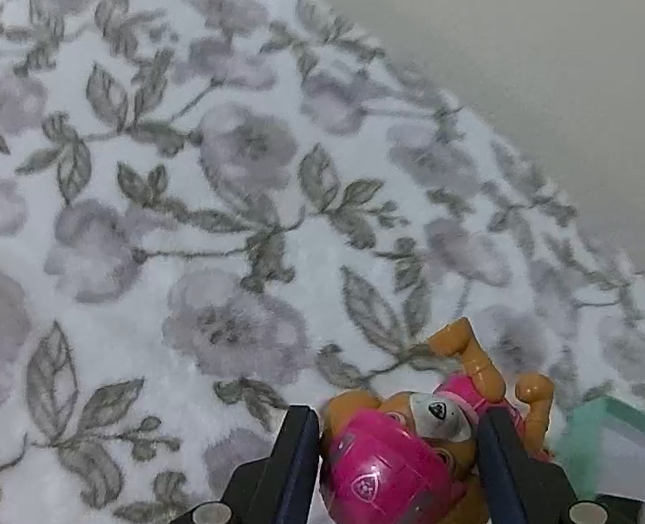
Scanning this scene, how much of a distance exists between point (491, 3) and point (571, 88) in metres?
0.098

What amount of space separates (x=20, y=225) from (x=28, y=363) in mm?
72

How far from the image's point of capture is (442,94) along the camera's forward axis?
1.336 feet

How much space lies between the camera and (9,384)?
19.0 cm

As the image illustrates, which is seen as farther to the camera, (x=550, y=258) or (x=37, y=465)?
(x=550, y=258)

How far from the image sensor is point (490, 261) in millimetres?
330

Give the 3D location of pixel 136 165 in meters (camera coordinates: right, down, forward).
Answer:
(-0.105, -0.054, 0.269)

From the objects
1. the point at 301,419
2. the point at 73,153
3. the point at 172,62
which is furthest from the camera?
the point at 172,62

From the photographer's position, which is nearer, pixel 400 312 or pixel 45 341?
pixel 45 341

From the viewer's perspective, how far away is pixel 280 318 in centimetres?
25.6

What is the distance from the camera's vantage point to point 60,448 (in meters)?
0.186

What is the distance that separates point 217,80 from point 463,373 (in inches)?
10.52

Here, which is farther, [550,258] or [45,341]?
[550,258]

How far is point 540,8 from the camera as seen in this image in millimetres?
350

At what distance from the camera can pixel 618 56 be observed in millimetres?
336

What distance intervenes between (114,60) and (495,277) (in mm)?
295

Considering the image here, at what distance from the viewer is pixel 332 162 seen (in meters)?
0.323

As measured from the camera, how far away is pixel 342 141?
0.336 m

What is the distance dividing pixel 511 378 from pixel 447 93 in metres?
0.254

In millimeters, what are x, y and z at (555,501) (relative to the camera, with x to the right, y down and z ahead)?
(40, 42, 75)

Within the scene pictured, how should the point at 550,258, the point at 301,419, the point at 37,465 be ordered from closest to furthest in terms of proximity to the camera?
the point at 301,419 → the point at 37,465 → the point at 550,258

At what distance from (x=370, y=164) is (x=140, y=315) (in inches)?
7.13

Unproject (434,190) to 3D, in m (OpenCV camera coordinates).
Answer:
(0.076, -0.050, 0.344)
